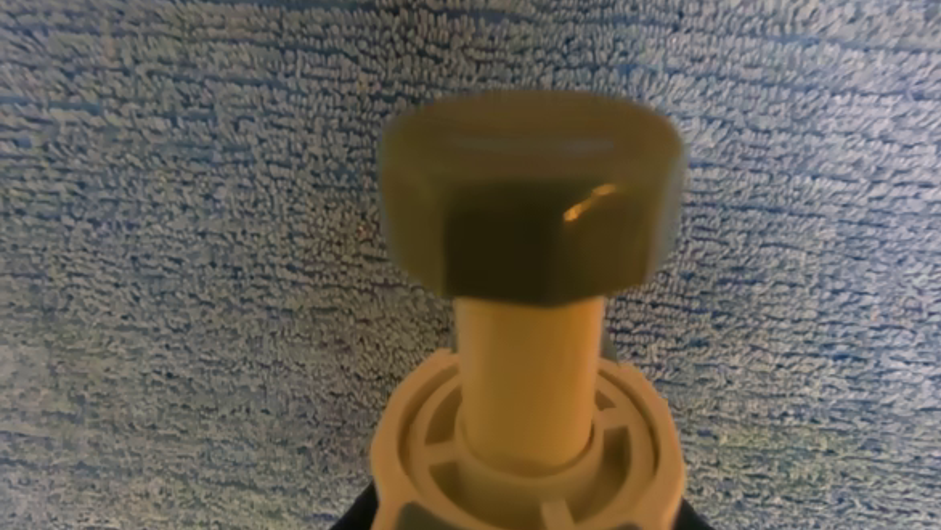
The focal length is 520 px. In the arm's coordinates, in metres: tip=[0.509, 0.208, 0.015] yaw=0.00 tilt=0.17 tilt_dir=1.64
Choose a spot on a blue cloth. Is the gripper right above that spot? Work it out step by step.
Blue cloth: pixel (219, 325)
Going straight down, the gripper lands at: (509, 393)
Gap right in the image ≈ -0.064 m
Gap up in the image ≈ 0.015 m
Image right, in the arm's axes = (cos(yaw), sin(yaw)) = (cos(0.00), sin(0.00)) = (1.000, 0.000)
Image up, in the arm's axes = (-sin(yaw), cos(yaw)) = (0.000, 1.000)
Move = gap right × image right + gap up × image up = -0.064 × (1.000, 0.000) + 0.015 × (0.000, 1.000) = (-0.064, 0.015) m
New position = tip + move = (0.509, 0.208) + (-0.064, 0.015) = (0.445, 0.223) m
Length of the move = √((-0.064)² + 0.015²) = 0.066 m
Lined up (within 0.02 m)? 0.066 ≥ 0.02, so no
